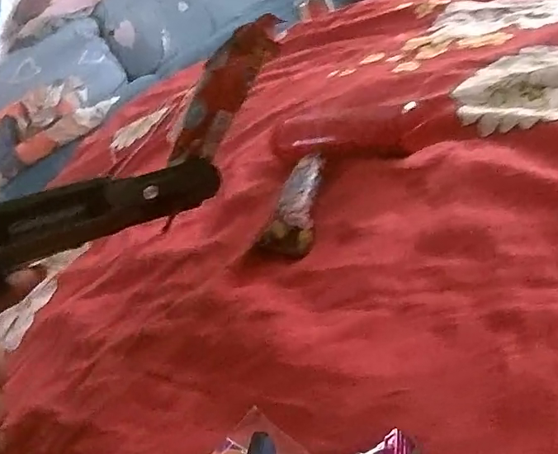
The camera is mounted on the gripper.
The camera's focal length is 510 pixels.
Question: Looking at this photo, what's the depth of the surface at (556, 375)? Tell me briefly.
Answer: 0.123 meters.

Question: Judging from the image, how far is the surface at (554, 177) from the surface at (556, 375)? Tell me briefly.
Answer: Just about 0.099 meters.

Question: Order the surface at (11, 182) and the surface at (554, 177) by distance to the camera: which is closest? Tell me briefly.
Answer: Looks like the surface at (554, 177).

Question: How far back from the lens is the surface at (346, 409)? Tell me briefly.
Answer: Close to 0.151 meters.

